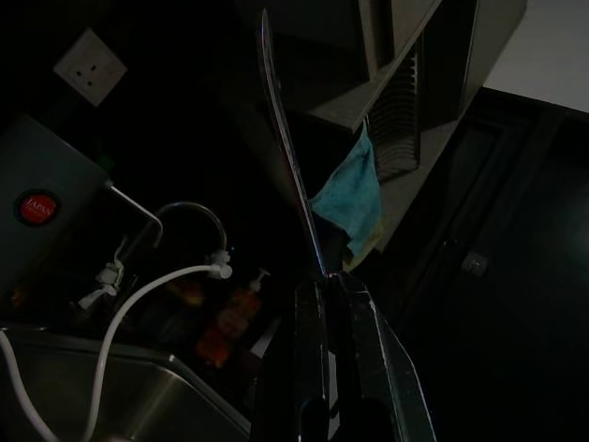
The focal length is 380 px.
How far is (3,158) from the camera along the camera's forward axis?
0.44 m

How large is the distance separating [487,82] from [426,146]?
0.899ft

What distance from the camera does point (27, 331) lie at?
0.53 metres

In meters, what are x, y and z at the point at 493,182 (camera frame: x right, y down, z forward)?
(0.578, -0.113, 1.083)

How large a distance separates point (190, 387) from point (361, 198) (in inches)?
20.72

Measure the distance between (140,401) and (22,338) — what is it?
11.94 inches

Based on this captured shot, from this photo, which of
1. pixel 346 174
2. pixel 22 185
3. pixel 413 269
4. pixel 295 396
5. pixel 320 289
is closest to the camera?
pixel 295 396

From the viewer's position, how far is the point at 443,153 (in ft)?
3.78

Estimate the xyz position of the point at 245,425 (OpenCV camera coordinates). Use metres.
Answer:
(-0.096, 0.406, 0.746)

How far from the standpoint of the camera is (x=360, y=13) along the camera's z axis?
0.51 m

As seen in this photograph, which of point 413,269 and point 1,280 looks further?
point 413,269

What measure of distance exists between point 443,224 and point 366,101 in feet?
2.08

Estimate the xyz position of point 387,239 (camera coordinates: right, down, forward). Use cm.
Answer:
(25.7, 5.0, 104.2)

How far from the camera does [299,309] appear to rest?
8.6 cm

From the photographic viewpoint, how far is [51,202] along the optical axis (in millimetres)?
460

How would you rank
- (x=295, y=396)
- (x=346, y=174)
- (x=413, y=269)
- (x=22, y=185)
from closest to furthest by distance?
(x=295, y=396) < (x=22, y=185) < (x=346, y=174) < (x=413, y=269)

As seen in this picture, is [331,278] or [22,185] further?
[22,185]

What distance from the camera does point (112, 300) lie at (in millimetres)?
667

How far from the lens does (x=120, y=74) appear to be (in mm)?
592

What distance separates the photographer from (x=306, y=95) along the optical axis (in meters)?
0.61

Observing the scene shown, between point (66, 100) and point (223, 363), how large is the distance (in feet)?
2.15

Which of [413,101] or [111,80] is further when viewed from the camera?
[413,101]
